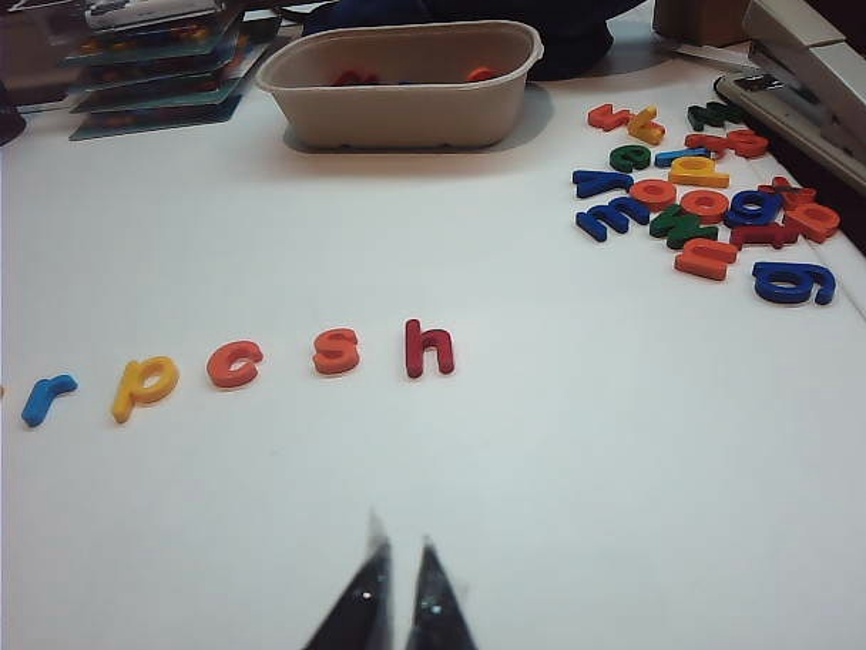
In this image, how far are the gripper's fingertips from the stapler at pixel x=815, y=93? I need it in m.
about 0.373 m

